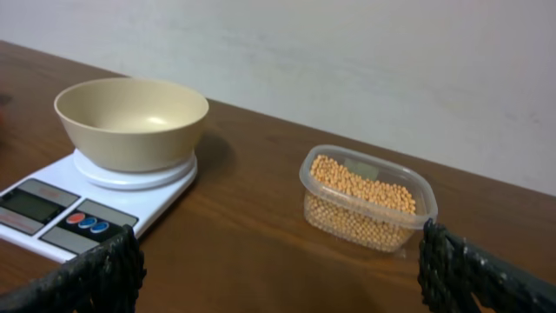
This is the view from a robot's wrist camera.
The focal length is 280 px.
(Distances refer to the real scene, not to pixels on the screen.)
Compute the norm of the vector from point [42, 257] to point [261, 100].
around 46.8 cm
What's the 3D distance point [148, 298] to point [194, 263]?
around 5.1 cm
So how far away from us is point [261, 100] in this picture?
around 63.0 cm
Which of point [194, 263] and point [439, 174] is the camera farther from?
point [439, 174]
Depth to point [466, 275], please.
around 6.9 cm
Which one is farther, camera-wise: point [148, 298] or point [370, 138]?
point [370, 138]
